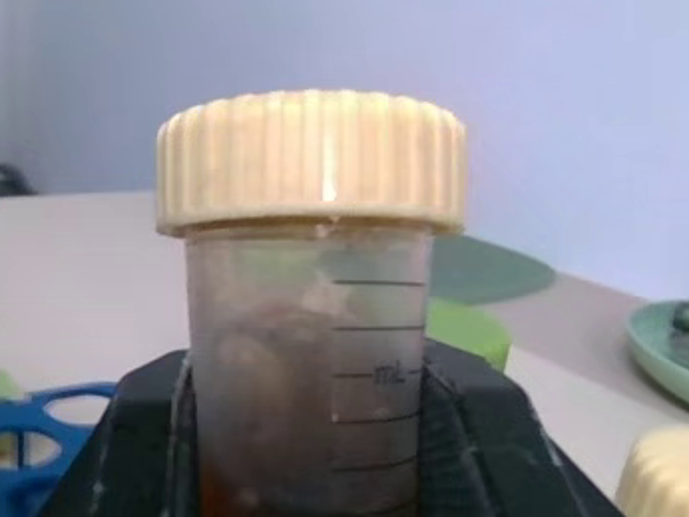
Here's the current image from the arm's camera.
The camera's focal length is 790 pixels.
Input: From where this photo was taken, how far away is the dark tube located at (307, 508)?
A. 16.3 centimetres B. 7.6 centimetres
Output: B. 7.6 centimetres
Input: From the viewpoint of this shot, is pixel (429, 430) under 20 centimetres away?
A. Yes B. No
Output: A. Yes
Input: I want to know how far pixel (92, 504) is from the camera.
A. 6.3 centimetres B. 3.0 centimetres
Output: A. 6.3 centimetres
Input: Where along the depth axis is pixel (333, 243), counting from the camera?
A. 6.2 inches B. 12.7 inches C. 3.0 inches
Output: C. 3.0 inches
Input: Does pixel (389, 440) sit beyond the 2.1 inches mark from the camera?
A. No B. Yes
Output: B. Yes
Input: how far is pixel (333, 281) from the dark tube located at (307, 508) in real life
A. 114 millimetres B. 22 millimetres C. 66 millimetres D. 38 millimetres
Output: B. 22 millimetres
